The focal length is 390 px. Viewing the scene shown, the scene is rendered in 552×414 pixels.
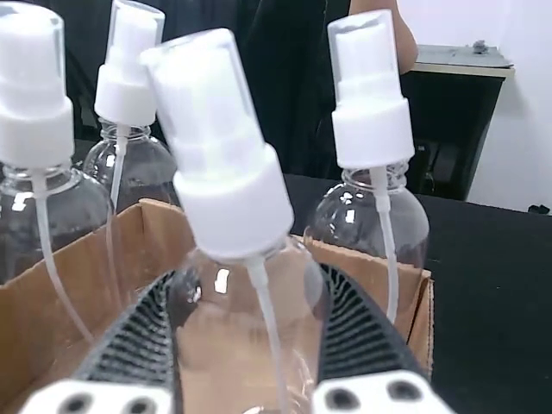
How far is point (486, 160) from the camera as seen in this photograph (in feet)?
4.15

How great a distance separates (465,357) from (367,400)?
0.14 m

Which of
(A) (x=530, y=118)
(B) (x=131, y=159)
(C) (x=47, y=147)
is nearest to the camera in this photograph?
(C) (x=47, y=147)

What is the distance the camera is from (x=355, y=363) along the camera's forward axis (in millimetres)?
85

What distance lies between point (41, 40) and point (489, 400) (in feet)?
0.69

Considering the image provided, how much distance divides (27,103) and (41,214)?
0.04 m

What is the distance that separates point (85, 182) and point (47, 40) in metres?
0.05

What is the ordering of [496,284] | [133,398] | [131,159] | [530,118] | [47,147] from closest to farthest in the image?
[133,398] → [47,147] → [131,159] → [496,284] → [530,118]

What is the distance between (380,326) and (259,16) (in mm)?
503

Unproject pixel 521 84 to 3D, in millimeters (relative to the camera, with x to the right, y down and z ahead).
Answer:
(724, -345, 1135)

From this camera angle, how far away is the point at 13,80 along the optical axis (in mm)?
104

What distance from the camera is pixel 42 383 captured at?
0.17 metres

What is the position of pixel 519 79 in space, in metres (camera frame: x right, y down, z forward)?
(0.718, -0.357, 1.133)

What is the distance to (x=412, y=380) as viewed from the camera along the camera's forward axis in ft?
0.26

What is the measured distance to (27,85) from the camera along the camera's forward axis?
0.348ft

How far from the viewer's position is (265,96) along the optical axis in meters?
0.61

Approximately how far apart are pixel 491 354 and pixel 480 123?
1243mm

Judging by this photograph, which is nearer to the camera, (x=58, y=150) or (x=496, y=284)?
(x=58, y=150)

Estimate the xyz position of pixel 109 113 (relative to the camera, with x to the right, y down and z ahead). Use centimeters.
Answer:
(-6.2, -3.4, 15.0)

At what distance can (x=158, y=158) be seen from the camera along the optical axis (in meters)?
0.17

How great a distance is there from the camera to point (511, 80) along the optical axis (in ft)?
3.77

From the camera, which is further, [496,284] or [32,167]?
[496,284]

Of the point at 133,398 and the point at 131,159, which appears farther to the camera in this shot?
the point at 131,159
